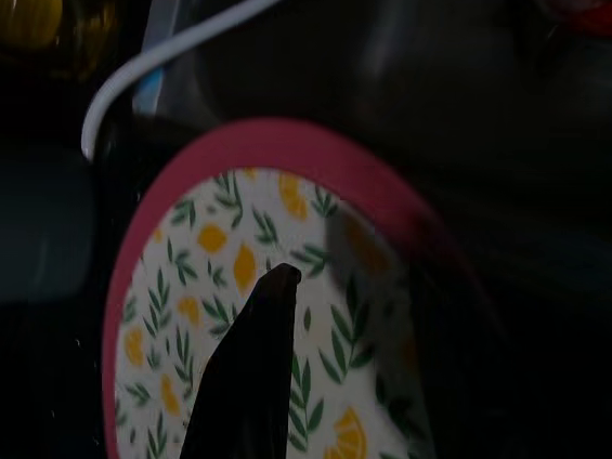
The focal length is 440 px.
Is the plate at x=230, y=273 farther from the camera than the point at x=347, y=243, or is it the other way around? The plate at x=230, y=273
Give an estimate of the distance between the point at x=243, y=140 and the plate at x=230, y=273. 50 millimeters
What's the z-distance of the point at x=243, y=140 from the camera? 155 millimeters
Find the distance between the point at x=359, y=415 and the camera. 124 millimeters
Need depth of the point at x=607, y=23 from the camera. 282 millimeters
